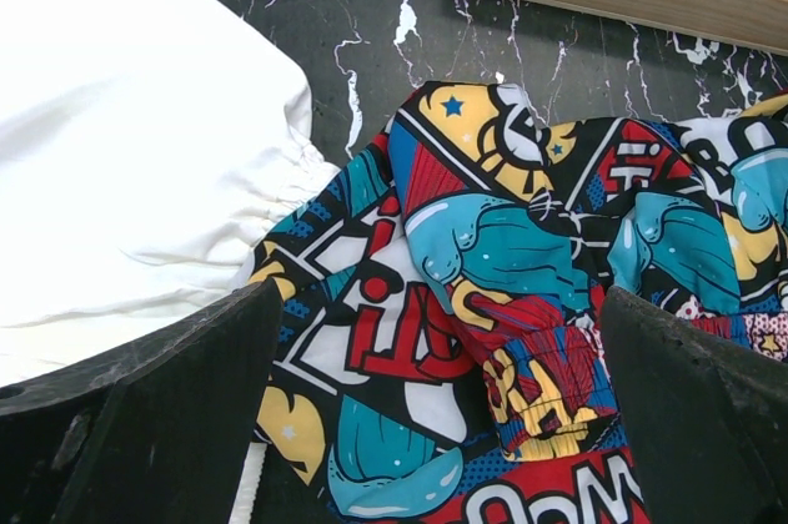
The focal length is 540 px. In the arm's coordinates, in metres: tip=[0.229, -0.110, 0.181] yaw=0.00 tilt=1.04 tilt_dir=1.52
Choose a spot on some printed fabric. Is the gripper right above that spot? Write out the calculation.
Printed fabric: at (783, 218)
Spot straight below the gripper: (418, 304)
Error right in the picture ≈ 0.205 m
Error up in the picture ≈ 0.048 m
Picture right, in the arm's axes = (cos(yaw), sin(yaw)) = (cos(0.00), sin(0.00)) = (1.000, 0.000)
Picture up, in the arm's axes = (-sin(yaw), cos(yaw)) = (0.000, 1.000)
Move = error right × picture right + error up × picture up = 0.205 × (1.000, 0.000) + 0.048 × (0.000, 1.000) = (0.205, 0.048) m
New position = tip + move = (0.229, -0.110) + (0.205, 0.048) = (0.434, -0.062) m
Distance to move = √(0.205² + 0.048²) = 0.211 m
Lined up (within 0.02 m)? 0.211 ≥ 0.02, so no
